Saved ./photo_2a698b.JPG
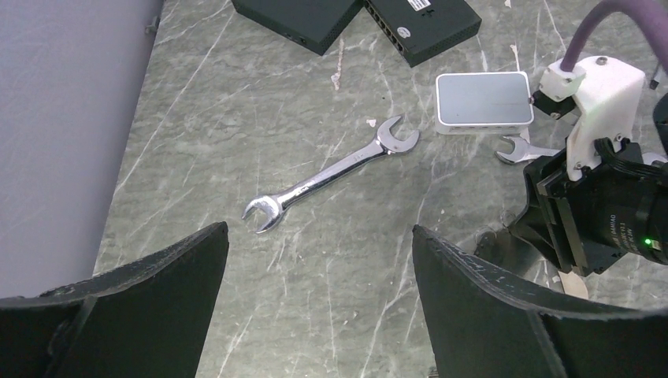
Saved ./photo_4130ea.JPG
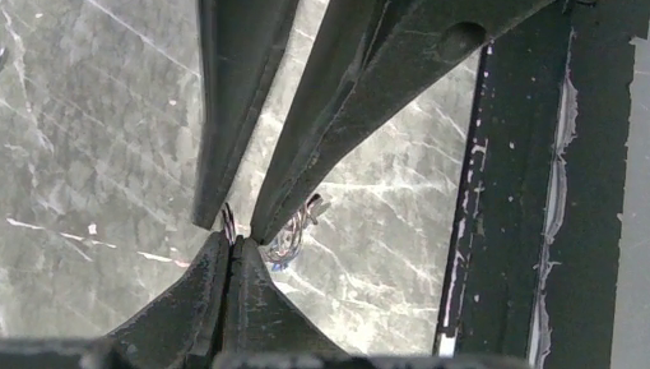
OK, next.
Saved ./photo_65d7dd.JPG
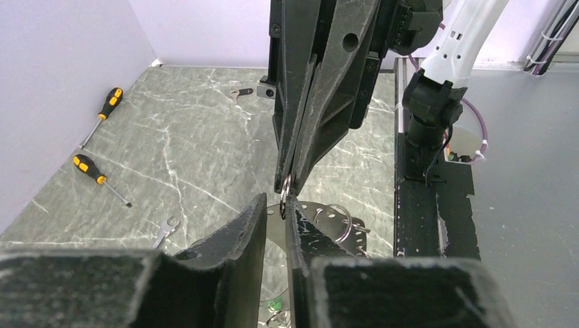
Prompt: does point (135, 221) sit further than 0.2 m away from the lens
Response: yes

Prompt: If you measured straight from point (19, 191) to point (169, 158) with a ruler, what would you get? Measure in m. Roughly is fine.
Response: 0.29 m

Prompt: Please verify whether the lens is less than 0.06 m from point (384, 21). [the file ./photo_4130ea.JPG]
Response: no

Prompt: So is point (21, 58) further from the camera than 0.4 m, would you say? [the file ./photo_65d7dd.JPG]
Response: yes

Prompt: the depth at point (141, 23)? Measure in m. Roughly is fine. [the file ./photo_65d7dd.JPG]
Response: 0.84 m

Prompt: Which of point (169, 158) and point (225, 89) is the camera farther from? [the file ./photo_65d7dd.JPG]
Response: point (225, 89)

